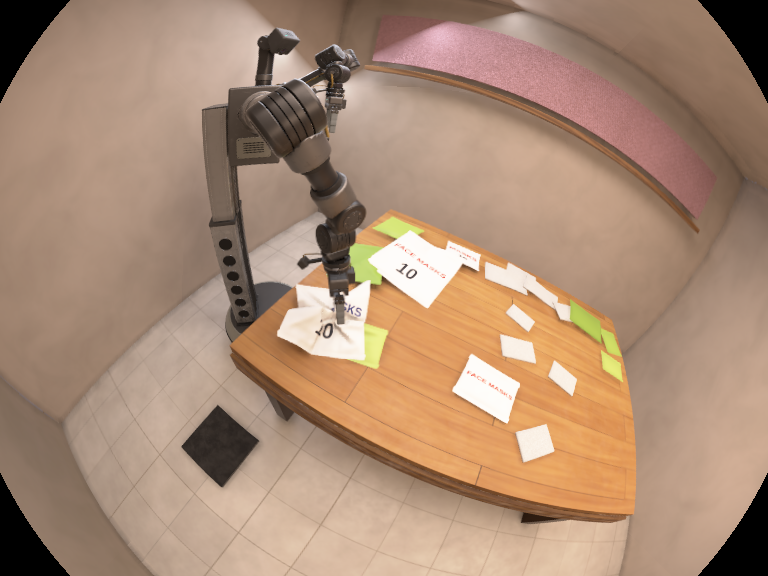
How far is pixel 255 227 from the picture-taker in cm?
204.2

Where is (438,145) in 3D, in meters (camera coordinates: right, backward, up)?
(0.453, -1.876, 1.184)

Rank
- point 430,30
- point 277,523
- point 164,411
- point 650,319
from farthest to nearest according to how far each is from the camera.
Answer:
point 650,319 > point 430,30 > point 164,411 > point 277,523

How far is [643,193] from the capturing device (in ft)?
3.95

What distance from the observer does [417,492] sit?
1.03 m

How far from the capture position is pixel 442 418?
0.68 metres

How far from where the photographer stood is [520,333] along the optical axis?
998 millimetres

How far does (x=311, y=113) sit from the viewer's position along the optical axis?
0.938 feet

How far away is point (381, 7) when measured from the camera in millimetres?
1234

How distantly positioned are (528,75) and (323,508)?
289.2 centimetres

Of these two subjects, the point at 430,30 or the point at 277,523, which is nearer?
the point at 277,523

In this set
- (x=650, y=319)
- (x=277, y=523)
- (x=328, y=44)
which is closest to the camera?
(x=277, y=523)

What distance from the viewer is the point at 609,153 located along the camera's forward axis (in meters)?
1.12

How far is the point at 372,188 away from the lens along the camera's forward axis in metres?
2.38

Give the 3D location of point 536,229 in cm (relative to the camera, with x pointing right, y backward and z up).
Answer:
(130.3, -189.0, 50.0)

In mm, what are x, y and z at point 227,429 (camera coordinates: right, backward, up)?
(-832, -1043, -752)

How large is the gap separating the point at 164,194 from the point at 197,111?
549 mm

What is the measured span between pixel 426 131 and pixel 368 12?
1.31 m

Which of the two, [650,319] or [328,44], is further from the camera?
[650,319]

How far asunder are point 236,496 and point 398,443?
3.277 ft

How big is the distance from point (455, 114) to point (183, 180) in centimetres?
202.3

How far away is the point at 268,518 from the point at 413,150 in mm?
2712
